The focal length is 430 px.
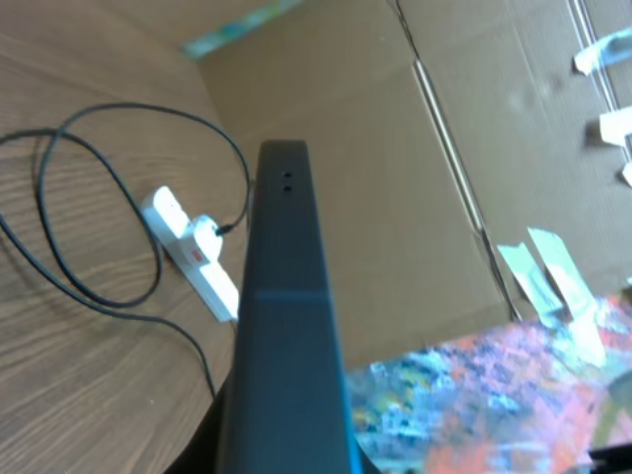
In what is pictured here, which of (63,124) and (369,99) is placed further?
(369,99)

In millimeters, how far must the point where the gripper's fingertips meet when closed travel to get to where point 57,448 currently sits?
286

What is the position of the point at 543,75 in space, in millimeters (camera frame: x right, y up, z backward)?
(452, 323, -888)

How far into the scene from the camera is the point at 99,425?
330 millimetres

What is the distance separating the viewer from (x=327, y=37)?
0.921 meters

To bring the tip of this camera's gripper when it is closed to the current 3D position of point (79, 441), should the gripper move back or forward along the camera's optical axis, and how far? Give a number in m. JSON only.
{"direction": "forward", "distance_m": 0.213}

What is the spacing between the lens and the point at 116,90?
1.834ft

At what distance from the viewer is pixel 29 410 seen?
0.278 meters

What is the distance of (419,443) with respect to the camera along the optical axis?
1.053 m

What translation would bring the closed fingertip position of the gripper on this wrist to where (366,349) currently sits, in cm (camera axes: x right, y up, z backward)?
(12.6, -23.1, -92.4)

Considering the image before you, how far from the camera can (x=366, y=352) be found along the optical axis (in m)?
1.020

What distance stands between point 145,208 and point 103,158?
0.073m

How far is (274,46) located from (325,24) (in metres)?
0.120

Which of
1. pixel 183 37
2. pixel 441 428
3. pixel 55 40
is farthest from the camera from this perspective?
pixel 441 428

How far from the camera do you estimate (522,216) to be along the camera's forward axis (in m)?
0.936

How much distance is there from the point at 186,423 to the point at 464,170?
94.2cm

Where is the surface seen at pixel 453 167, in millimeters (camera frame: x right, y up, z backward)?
(290, 147, -933)

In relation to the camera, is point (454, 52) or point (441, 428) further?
point (441, 428)

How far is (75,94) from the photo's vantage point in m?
0.465

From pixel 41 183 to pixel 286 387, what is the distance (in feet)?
1.265

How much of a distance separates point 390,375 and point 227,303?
0.582m

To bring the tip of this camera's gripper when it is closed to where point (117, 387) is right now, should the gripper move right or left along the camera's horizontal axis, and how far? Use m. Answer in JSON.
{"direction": "left", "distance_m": 0.168}

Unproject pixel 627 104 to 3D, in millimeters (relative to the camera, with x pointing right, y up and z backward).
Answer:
(608, 260, -882)

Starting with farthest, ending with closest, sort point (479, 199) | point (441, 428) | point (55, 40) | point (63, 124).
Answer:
point (441, 428) → point (479, 199) → point (55, 40) → point (63, 124)

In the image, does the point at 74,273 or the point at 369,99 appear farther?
the point at 369,99

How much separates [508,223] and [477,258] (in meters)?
0.098

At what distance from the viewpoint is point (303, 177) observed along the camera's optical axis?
0.112 m
